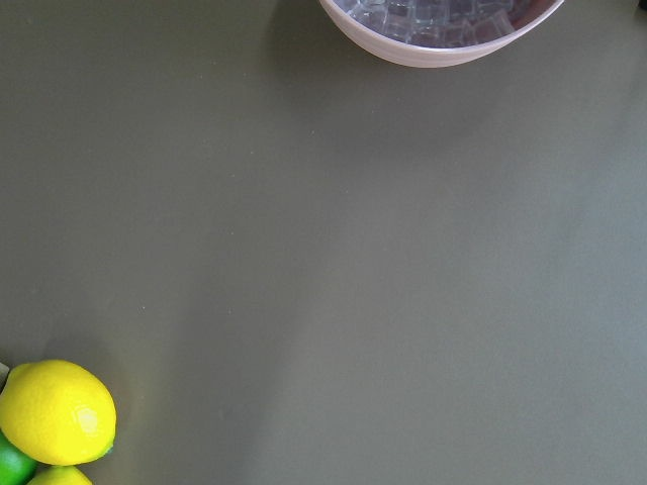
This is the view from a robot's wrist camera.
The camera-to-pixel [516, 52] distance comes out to 39 centimetres.
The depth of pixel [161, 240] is 39 centimetres.
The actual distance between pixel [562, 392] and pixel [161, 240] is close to 35 centimetres.
